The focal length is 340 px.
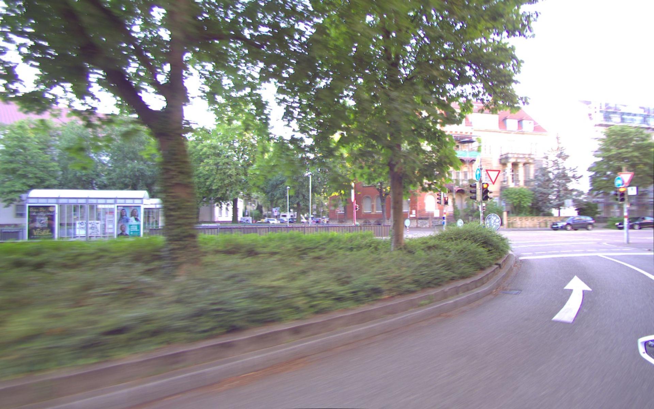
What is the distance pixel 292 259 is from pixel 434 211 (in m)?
40.4

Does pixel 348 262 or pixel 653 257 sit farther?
pixel 653 257

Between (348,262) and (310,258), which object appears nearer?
(348,262)

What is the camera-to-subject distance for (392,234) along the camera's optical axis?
384 inches

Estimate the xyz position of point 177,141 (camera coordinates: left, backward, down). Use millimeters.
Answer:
(2628, -5806, -1092)

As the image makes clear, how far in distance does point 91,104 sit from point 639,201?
76458mm

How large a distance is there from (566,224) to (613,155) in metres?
13.6

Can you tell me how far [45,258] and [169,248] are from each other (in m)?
2.31

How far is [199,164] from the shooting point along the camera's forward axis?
1448 inches

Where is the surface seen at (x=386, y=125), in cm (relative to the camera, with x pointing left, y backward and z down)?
(-115, -681, -158)

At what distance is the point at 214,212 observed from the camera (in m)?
58.0

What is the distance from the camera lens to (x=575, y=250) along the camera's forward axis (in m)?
13.7

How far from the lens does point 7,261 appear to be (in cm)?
562

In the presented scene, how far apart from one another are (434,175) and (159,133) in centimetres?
650

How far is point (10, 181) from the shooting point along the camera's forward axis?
32.1 meters

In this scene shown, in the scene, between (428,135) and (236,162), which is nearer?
(428,135)

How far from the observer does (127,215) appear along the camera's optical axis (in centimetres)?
1781

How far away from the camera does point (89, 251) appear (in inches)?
258

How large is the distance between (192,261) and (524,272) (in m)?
8.46

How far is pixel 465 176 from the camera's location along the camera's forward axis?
46.3 meters

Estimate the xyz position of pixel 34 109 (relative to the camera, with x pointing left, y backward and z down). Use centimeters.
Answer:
(800, -910, -253)

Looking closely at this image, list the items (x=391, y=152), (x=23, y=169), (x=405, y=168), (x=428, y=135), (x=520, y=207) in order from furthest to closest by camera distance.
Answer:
(x=520, y=207)
(x=23, y=169)
(x=428, y=135)
(x=405, y=168)
(x=391, y=152)

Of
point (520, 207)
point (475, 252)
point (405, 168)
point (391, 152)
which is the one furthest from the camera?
point (520, 207)
